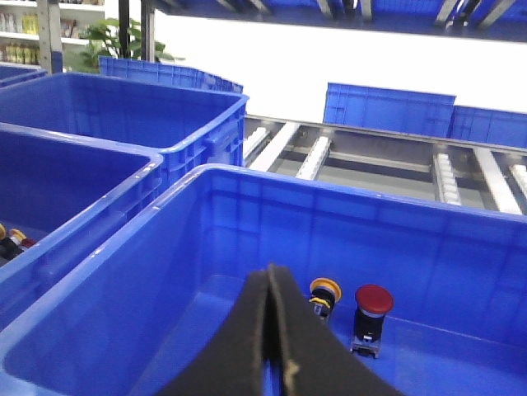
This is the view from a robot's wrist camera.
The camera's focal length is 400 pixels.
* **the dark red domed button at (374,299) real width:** 36 mm
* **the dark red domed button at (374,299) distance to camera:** 400 mm
